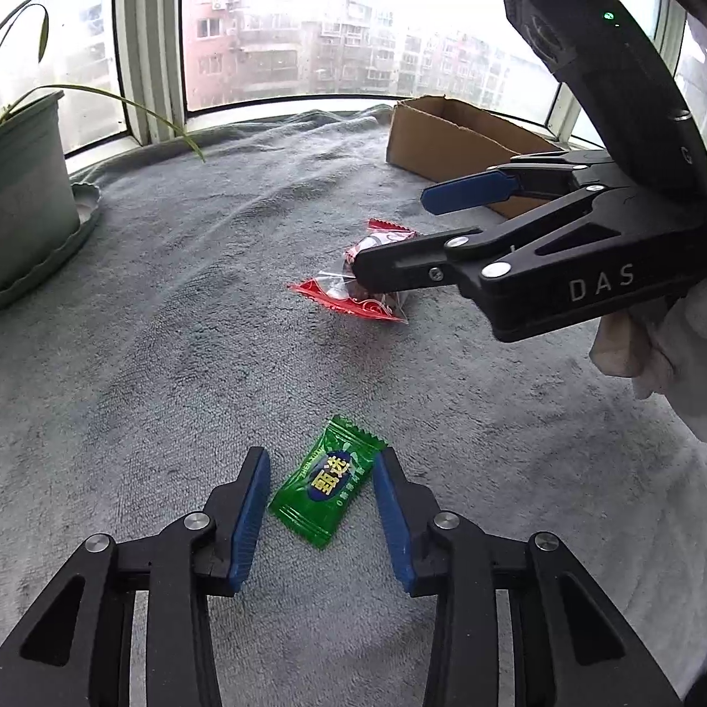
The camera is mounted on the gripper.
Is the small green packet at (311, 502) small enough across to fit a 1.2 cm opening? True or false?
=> False.
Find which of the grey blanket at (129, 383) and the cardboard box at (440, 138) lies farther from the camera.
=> Farther: the cardboard box
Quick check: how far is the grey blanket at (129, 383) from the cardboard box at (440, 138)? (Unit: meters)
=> Roughly 0.285 m.
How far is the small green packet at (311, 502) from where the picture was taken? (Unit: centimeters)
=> Roughly 11.3 cm.
